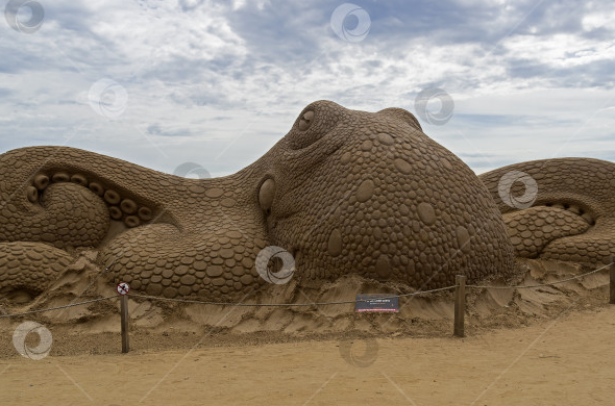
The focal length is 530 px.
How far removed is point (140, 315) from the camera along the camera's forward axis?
6.60 m

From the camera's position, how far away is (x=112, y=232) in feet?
26.7

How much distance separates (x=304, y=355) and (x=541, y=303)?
3.48 m

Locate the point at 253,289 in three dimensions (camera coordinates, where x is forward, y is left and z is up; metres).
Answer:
(6.92, 0.69, -1.12)

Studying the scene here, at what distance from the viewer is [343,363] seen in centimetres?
481

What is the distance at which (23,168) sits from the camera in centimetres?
791

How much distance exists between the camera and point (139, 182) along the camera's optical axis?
27.4ft

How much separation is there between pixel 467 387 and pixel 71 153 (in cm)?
677

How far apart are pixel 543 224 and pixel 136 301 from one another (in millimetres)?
6213

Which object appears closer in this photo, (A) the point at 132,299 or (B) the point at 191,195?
(A) the point at 132,299

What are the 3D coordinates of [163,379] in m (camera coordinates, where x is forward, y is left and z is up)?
(4.60, 1.22, -1.50)

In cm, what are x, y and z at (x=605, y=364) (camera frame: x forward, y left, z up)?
(456, -262, -143)

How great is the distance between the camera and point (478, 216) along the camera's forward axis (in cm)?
676

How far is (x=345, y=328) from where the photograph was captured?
5838mm

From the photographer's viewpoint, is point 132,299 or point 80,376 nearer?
point 80,376

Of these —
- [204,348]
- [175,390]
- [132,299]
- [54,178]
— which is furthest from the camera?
[54,178]

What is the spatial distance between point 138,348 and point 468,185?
4.46 meters

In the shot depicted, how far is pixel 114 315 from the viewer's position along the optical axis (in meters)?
6.61

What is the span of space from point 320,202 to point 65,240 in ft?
12.3

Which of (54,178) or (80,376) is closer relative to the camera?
(80,376)

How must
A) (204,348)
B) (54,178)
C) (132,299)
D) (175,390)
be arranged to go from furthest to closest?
(54,178)
(132,299)
(204,348)
(175,390)

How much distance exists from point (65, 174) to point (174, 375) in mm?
4643

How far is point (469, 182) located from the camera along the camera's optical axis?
7.01m
